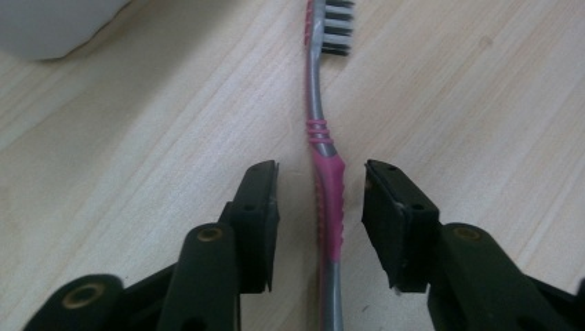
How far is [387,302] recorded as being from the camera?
0.384 ft

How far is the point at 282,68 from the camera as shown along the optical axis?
12.0cm

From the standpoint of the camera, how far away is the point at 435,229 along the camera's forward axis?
0.230 ft

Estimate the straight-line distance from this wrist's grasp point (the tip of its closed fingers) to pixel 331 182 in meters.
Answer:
0.007

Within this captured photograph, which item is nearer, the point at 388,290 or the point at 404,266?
the point at 404,266

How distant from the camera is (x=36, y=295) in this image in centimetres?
10.5

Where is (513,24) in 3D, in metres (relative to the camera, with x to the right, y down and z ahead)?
(0.098, -0.063, 0.132)

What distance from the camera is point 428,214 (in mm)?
69

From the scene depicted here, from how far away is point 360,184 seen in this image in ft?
0.392

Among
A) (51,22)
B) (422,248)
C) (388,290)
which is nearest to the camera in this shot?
(422,248)

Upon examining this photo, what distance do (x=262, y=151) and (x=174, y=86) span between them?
0.139 ft

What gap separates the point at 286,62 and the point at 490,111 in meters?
0.089

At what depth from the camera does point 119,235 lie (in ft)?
0.359

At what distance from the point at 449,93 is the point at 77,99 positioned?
0.484ft

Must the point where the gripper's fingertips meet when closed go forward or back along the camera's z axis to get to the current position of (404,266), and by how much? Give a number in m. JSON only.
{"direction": "back", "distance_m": 0.041}

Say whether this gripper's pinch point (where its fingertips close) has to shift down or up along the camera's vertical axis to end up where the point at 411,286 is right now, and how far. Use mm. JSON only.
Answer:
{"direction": "down", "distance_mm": 23}

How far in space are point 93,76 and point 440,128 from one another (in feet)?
0.456

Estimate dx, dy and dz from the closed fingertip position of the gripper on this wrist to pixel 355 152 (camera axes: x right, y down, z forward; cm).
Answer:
(1.5, -1.3, 0.7)

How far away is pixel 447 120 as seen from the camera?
125 mm

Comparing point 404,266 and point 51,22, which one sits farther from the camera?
point 51,22

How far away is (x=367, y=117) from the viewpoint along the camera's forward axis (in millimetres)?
122

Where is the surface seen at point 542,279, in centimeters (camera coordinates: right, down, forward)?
(10.4, 4.7, 12.4)

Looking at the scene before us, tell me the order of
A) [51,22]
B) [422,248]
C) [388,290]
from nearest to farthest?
[422,248] → [51,22] → [388,290]

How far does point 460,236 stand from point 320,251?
0.187ft

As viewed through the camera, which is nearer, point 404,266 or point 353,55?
point 404,266

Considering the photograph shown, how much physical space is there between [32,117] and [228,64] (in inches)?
2.93

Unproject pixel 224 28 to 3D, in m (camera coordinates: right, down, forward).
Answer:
(-0.027, -0.055, 0.119)
